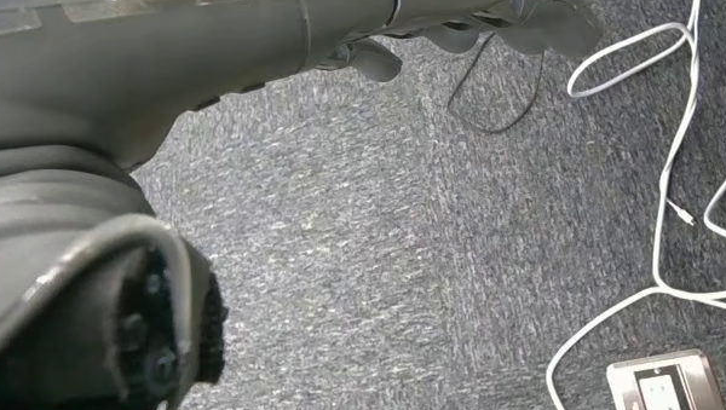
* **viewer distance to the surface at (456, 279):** 30.6in
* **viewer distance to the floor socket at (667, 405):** 25.0in
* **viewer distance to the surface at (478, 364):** 29.1in
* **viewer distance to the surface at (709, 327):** 25.0in
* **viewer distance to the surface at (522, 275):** 29.2in
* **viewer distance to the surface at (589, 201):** 28.7in
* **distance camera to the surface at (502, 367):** 28.5in
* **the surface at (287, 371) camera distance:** 33.5in
